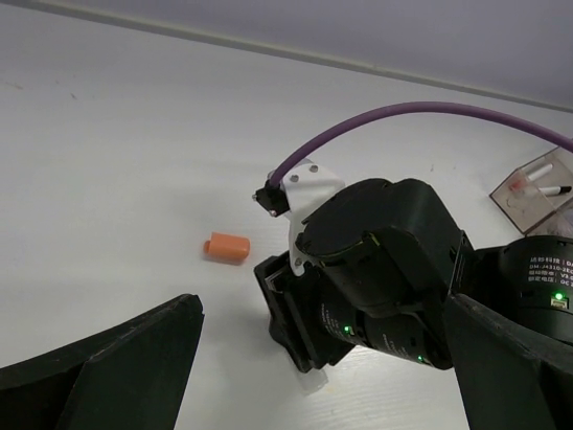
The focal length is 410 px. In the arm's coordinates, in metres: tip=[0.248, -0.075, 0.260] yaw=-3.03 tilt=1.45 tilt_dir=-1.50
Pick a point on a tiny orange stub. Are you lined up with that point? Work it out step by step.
Tiny orange stub: at (224, 246)
Where the gripper would land if lowered straight down: (234, 420)
Error right in the image ~ -0.034 m
Error up in the image ~ 0.159 m
Image right, in the arm's axes = (cos(yaw), sin(yaw)) = (cos(-3.03), sin(-3.03)) = (-0.994, -0.111)
Image up, in the arm's axes = (-sin(yaw), cos(yaw)) = (0.111, -0.994)
Move = error right * image right + error up * image up = -0.034 * (-0.994, -0.111) + 0.159 * (0.111, -0.994) = (0.051, -0.154) m
Target = tip + move = (0.248, -0.075) + (0.051, -0.154) = (0.299, -0.229) m
Distance to move = sqrt(0.051**2 + (-0.154)**2) = 0.162 m
Lined up (within 0.02 m)? 0.162 >= 0.02, so no
